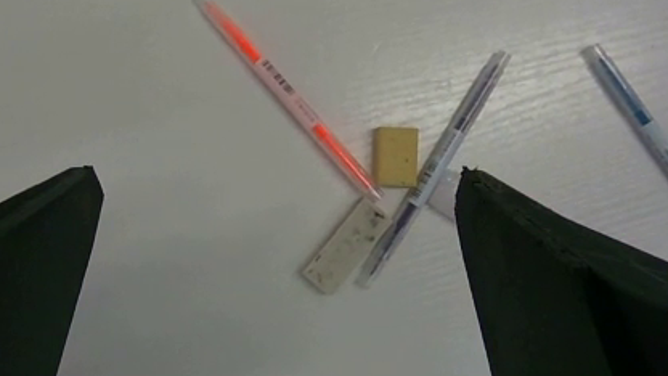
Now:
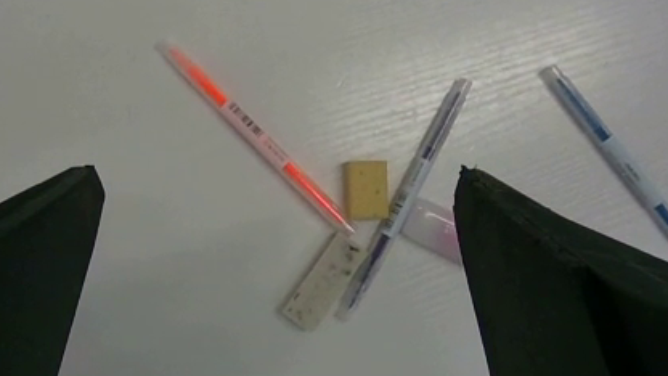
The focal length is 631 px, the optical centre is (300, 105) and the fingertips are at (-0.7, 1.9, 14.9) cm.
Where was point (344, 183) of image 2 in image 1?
[374, 149]
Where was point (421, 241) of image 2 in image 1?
[448, 214]
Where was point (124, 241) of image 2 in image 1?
[146, 219]
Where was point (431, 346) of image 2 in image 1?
[451, 320]
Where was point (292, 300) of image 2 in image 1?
[313, 262]
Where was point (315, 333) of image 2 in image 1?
[334, 297]
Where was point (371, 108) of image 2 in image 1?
[406, 76]
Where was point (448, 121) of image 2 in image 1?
[484, 94]
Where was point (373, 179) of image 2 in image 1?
[403, 146]
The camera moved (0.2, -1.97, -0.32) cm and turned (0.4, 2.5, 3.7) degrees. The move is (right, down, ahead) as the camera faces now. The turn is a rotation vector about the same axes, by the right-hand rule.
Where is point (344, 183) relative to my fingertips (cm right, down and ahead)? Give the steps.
Match in image 1: (374, 149)
Lens distortion: small
Without the rotation = (374, 149) rotated by (-0.4, -2.5, -3.7) degrees = (349, 149)
Shift in y = 149 − 183 = -34 px
Pixels from centre = 149 − 105 = 44 px
Depth = (focal length × move down − pixels from centre × move ahead) ÷ shift = (631 × (-1.97) − 44 × (-0.32)) ÷ (-34) = (-1243.07 − (-14.08)) ÷ (-34) = -1228.99 ÷ (-34) = 36.1 cm
Right of the camera = (x − centre x) × depth ÷ focal length = (344 − 300) × 36.1 ÷ 631 = 2.5 cm
Down from the camera = (y − centre y) × depth ÷ focal length = (183 − 105) × 36.1 ÷ 631 = 4.5 cm
From the fingertips = (right, down, depth) − fingertips = (2.5, 4.5, 36.1) − (-0.7, 1.9, 14.9) = (3.2, 2.6, 21.2) cm
Between the fingers? no
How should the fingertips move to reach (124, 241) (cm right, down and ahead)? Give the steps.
Match in image 1: (146, 219)
Lens distortion: small
Without the rotation = (146, 219) rotated by (-0.4, -2.5, -3.7) degrees = (124, 236)
Shift in y = 236 − 241 = -5 px, too small to triangulate
Depth by eye ≈ 34.9 cm
Right of the camera = (x − centre x) × depth ÷ focal length = (124 − 300) × 34.9 ÷ 631 = -9.7 cm
Down from the camera = (y − centre y) × depth ÷ focal length = (241 − 105) × 34.9 ÷ 631 = 7.5 cm
From the fingertips = (right, down, depth) − fingertips = (-9.7, 7.5, 34.9) − (-0.7, 1.9, 14.9) = (-9.0, 5.6, 20.0) cm
Between the fingers? no
